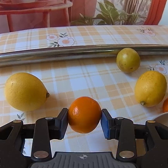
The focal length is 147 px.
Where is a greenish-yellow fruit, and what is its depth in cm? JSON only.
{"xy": [128, 60], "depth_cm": 25.6}
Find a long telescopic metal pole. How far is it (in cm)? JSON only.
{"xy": [67, 54], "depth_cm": 27.3}
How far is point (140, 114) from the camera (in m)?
0.223
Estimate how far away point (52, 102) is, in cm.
22.5
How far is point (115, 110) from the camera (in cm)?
22.6
